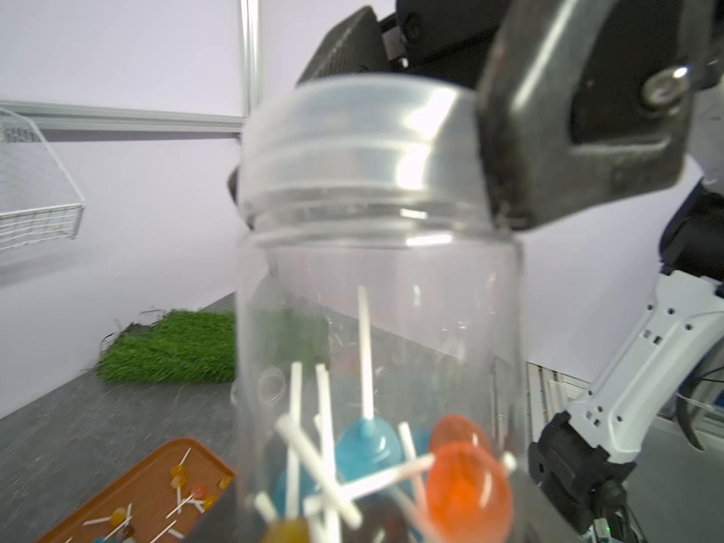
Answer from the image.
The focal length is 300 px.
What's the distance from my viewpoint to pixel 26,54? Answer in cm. About 40.3 cm
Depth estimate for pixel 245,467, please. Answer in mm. About 66 mm
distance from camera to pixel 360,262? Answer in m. About 0.061 m
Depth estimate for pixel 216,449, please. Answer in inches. About 17.5 in
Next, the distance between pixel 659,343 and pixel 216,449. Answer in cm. About 54.4 cm
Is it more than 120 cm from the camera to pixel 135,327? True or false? False
